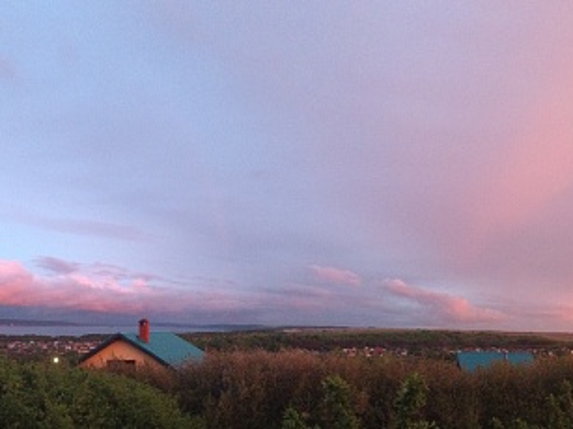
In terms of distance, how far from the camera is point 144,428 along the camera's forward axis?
29.1 ft

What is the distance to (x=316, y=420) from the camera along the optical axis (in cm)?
1565

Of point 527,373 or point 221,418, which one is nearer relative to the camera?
point 221,418

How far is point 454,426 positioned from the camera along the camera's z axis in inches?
708

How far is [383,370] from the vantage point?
58.8 ft

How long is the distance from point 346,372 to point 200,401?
3022 millimetres

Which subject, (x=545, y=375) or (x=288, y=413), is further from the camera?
(x=545, y=375)

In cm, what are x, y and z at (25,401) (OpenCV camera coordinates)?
(-260, 188, 827)

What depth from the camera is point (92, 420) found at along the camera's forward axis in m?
8.48

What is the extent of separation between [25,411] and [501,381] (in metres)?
14.0

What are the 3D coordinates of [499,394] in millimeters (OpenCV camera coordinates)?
(4564, 3956, 19747)

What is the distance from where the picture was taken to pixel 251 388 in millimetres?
16147

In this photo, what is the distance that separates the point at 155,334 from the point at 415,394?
30.5 m

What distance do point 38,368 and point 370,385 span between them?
9.59m

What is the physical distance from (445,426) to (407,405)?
25.2ft

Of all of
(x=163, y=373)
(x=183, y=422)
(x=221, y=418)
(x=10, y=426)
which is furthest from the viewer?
(x=163, y=373)

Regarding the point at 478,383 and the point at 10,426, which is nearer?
the point at 10,426

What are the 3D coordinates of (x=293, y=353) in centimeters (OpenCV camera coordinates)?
(12, 295, 1839)

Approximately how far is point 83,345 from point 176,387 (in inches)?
1856

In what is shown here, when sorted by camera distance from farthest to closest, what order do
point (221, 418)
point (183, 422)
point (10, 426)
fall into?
1. point (221, 418)
2. point (183, 422)
3. point (10, 426)

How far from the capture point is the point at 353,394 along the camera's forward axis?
52.7 feet

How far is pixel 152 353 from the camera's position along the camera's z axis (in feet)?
108

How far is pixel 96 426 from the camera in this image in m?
8.47
